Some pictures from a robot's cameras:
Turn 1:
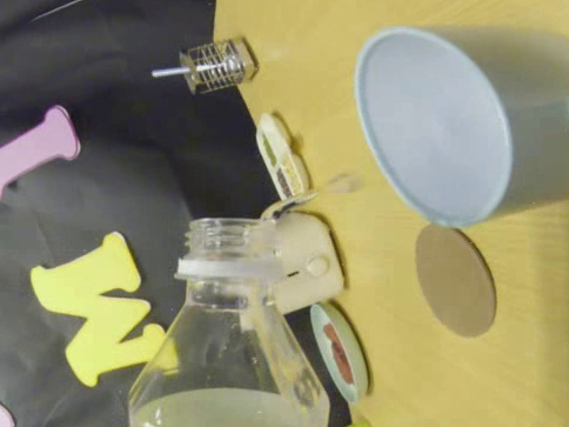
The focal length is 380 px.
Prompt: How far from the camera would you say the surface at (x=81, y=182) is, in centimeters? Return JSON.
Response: {"estimate_cm": 75.6}

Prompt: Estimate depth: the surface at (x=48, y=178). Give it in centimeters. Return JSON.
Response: {"estimate_cm": 74.4}

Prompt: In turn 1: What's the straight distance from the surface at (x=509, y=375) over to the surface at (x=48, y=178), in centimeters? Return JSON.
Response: {"estimate_cm": 91.4}

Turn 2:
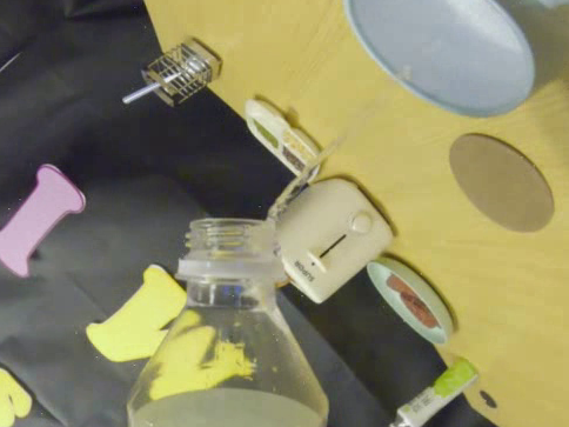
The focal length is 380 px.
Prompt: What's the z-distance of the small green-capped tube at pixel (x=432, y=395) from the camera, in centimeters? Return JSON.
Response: {"estimate_cm": 59.5}

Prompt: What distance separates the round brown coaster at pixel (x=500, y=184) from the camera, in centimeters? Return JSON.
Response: {"estimate_cm": 32.5}

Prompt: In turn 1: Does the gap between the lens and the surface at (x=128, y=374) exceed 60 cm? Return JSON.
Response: {"estimate": true}

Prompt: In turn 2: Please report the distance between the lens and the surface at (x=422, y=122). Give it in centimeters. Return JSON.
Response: {"estimate_cm": 37.2}

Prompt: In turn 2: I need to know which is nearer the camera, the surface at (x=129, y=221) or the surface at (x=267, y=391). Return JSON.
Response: {"estimate": "surface at (x=267, y=391)"}

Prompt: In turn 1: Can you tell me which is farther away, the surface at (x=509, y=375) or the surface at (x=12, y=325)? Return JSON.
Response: {"estimate": "surface at (x=12, y=325)"}

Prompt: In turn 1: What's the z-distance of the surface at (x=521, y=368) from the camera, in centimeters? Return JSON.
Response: {"estimate_cm": 24.9}

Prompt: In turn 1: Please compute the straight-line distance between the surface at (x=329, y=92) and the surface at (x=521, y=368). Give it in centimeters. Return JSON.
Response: {"estimate_cm": 40.2}

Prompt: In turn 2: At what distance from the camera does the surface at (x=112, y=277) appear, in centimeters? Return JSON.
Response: {"estimate_cm": 76.7}

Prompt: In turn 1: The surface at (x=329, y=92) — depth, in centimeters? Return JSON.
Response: {"estimate_cm": 46.0}

